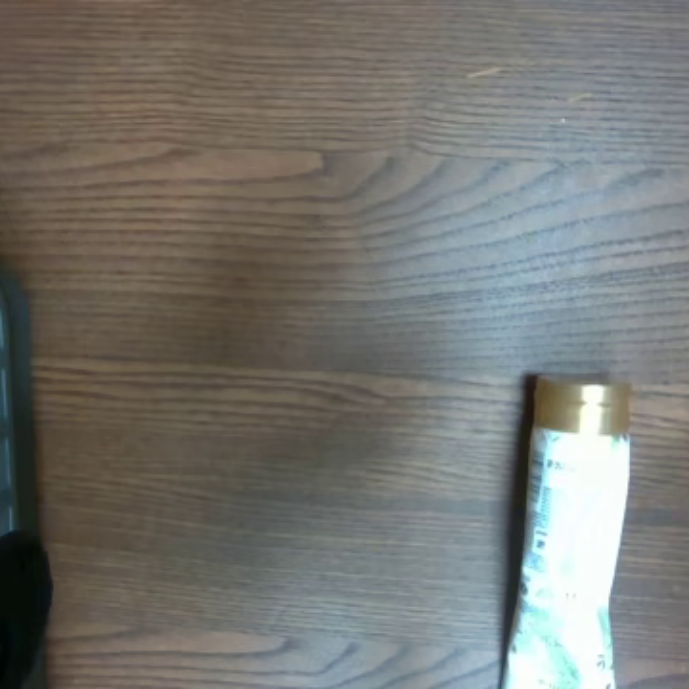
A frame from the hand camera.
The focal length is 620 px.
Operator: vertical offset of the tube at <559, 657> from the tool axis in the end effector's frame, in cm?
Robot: It's 21.7 centimetres down in the gripper's frame.
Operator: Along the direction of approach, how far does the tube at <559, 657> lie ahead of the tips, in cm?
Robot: About 14.9 centimetres, forward only.
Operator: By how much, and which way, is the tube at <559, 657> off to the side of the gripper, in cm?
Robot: 10.1 centimetres to the right, approximately.
